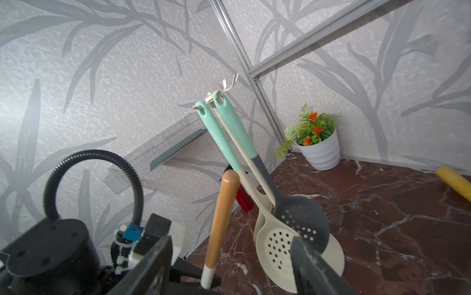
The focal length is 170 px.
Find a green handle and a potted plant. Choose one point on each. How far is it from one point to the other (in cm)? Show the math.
Green handle: pixel (226, 110), depth ≈ 23.6 cm
Potted plant: pixel (313, 134), depth ≈ 53.7 cm
Gap in the image plane ≈ 27.5 cm
Depth gap = 53.7 - 23.6 = 30.1 cm
Straight-line distance = √(gap in the image plane² + depth gap²) = √(27.5² + 30.1²) = 40.8 cm
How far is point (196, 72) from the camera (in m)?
0.66
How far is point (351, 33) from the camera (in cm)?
39.4
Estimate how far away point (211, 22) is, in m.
0.67
